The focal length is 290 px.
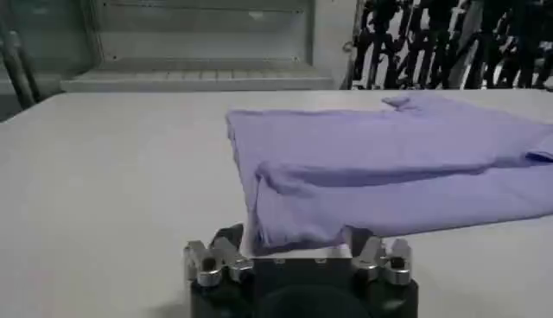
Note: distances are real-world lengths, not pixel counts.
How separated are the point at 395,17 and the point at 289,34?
0.451m

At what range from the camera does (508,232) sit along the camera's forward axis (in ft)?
0.837

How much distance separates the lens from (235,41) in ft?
4.159

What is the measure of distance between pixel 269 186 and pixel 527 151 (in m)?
0.369

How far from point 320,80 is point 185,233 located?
90.4 centimetres

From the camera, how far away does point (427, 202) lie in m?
0.283

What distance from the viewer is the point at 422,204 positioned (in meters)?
0.280

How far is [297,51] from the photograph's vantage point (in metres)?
1.340

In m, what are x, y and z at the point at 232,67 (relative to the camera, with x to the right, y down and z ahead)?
(-0.183, -0.382, 1.147)

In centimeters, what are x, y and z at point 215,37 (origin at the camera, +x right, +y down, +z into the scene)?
(-27.1, -54.8, 124.4)

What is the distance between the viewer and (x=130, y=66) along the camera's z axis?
3.564ft

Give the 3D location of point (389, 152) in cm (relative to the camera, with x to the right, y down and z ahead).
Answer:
(15.2, -1.4, 38.6)

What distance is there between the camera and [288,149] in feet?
1.242

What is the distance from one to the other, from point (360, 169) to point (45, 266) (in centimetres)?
29.2

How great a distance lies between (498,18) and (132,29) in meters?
1.572

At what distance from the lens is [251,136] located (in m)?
0.415

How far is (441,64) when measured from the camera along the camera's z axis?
53.07 inches

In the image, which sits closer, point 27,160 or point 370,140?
point 27,160

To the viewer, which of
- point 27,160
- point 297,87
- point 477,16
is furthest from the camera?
point 477,16

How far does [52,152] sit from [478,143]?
1.912ft

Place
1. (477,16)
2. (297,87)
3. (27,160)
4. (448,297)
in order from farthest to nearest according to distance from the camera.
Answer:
(477,16) → (297,87) → (27,160) → (448,297)

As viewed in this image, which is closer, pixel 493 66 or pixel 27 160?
pixel 27 160

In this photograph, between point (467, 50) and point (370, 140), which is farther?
point (467, 50)
